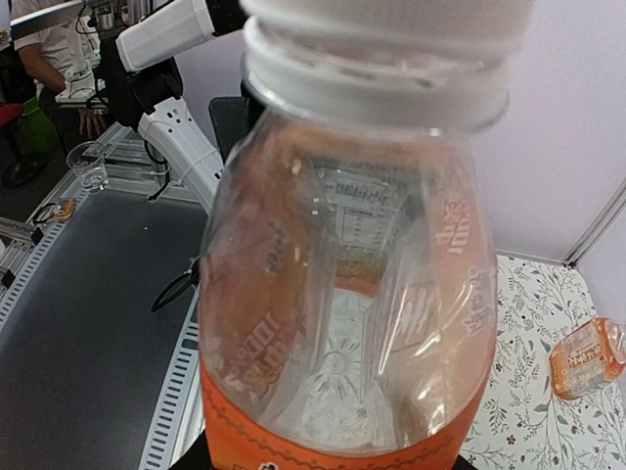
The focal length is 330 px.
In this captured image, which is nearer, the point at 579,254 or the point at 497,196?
the point at 497,196

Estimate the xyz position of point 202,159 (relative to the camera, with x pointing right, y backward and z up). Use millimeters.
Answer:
(-142, -402, 94)

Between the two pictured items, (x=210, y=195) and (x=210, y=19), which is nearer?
(x=210, y=19)

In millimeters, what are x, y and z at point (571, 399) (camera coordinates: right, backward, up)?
(449, -411, -291)

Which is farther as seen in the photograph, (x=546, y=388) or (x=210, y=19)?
(x=546, y=388)

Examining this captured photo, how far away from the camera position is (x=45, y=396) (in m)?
0.336

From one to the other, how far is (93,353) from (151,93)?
380 mm

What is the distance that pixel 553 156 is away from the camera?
20.82 inches

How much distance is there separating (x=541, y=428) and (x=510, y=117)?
0.533 metres

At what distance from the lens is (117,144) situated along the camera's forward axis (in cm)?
75.3

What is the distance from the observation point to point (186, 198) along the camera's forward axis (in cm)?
64.6

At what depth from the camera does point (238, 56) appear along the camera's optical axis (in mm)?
504

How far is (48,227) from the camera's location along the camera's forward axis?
541mm

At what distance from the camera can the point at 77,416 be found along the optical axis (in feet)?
1.091

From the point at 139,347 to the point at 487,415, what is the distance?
53.6 cm

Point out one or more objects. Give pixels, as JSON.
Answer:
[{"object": "cap", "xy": [381, 50]}, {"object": "bottle", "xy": [342, 295]}]

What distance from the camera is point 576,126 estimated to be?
0.474 m

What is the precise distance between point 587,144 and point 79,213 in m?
1.044
